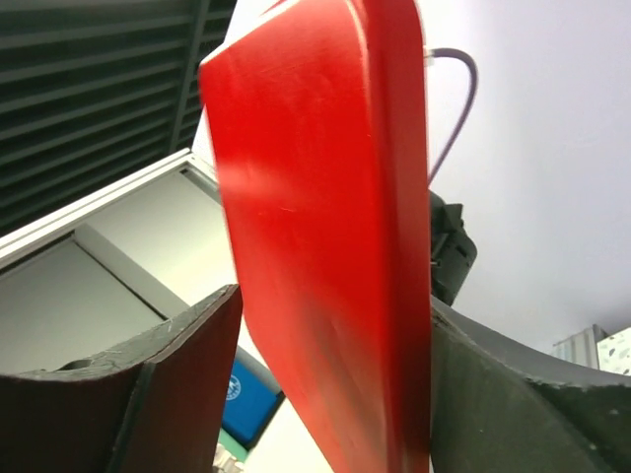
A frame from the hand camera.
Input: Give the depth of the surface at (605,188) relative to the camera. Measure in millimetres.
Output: Roughly 602 mm from the viewpoint.
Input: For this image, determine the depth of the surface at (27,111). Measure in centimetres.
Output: The camera is 244 cm from the surface at (27,111).
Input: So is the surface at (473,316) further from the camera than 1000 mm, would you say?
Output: no
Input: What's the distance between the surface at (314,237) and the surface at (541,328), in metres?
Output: Estimated: 0.83 m.
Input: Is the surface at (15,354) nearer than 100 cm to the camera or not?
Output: no
